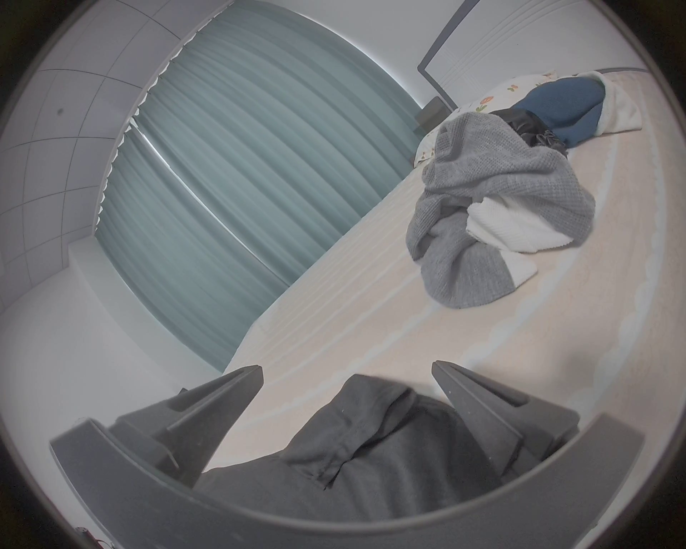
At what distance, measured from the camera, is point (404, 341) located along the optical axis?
183 millimetres

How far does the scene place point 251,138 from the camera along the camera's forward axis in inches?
41.68

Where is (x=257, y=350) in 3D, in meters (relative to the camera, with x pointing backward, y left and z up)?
(-0.617, 0.312, -0.277)

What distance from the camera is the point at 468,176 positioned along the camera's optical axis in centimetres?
15.8

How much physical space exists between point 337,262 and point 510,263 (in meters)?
0.573

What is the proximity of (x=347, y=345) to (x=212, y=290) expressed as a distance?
1.773m

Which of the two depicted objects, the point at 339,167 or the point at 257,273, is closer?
the point at 339,167

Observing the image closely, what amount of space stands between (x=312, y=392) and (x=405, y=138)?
1.583 m

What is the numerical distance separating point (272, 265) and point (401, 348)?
141.0 centimetres

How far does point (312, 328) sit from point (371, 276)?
6.59 inches

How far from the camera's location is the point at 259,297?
60.93 inches

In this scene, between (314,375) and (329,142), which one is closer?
(314,375)

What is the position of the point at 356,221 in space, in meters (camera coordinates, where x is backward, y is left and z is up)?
(-1.319, -0.100, 0.388)

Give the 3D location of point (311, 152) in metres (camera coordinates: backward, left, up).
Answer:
(-1.135, 0.215, 0.854)

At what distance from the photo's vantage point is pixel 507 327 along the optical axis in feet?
0.357

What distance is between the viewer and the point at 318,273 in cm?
78.2

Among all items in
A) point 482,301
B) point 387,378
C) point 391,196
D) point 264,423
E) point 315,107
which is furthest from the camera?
point 315,107

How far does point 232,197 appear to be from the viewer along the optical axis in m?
1.224

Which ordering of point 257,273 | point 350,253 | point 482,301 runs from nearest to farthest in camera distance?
1. point 482,301
2. point 350,253
3. point 257,273

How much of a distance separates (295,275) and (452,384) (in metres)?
1.459

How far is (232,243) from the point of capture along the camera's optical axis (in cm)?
136.7

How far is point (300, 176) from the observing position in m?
1.194

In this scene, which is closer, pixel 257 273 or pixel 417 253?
pixel 417 253
